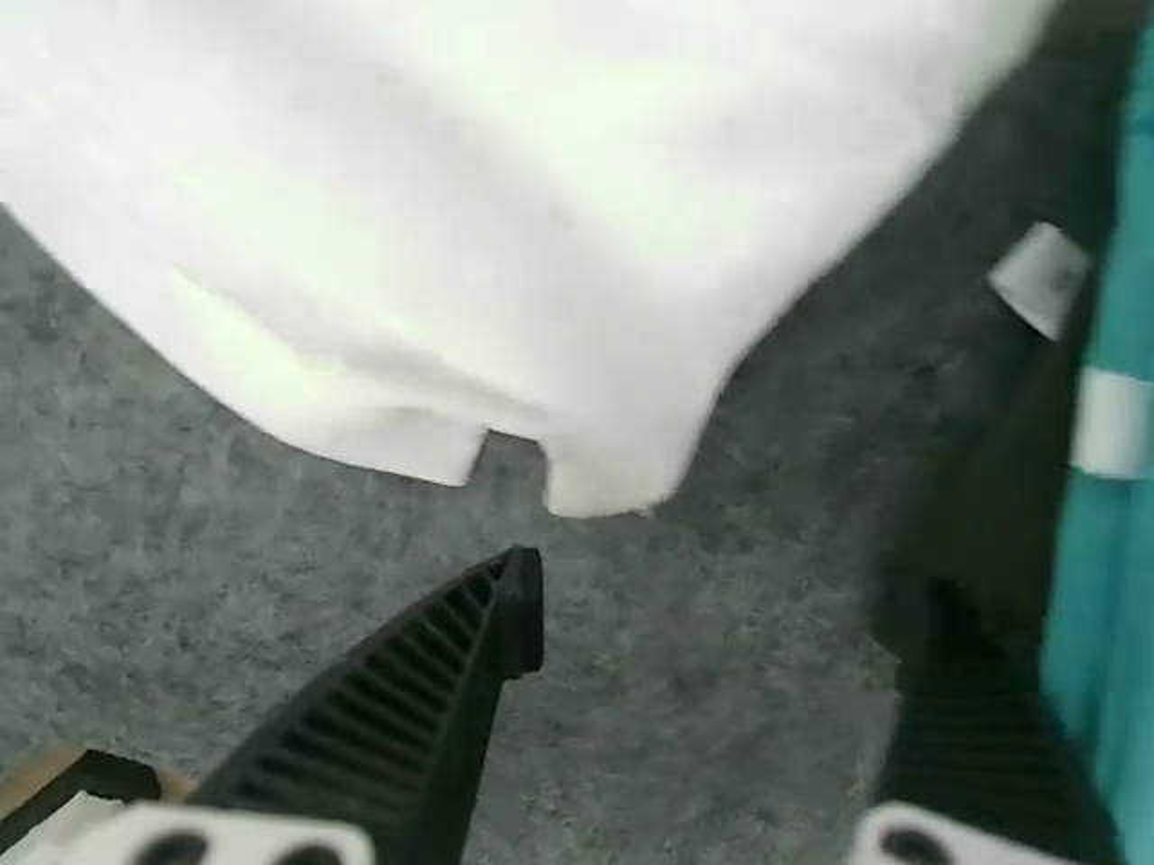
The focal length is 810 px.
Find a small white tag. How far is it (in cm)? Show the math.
Pixel: (1041, 278)
Endpoints: (1018, 313), (1077, 244)
Size in the image = √((1077 - 1018)² + (313 - 244)²) = 91 px
Real size ≈ 1.5 cm
Distance from the camera = focal length × real size / size in the image = 810 × 1.5 / 91 = 13.4 cm
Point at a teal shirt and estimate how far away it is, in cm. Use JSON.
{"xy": [1127, 361], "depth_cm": 11.7}
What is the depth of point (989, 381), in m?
0.153
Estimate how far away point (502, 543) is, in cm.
16.1
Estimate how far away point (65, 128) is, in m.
0.132
